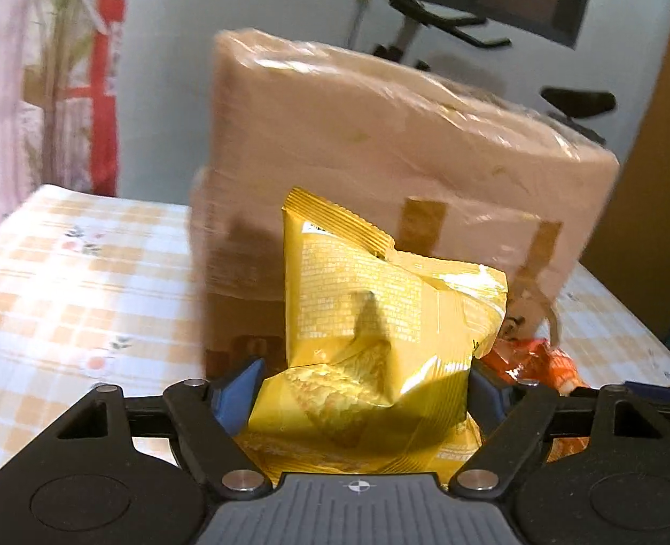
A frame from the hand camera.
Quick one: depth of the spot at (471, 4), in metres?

That's 1.336 metres.

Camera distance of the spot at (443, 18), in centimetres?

Roughly 93.8 centimetres from the viewpoint.

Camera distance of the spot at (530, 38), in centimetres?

It's 115.2 centimetres away.

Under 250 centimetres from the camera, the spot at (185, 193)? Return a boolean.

true

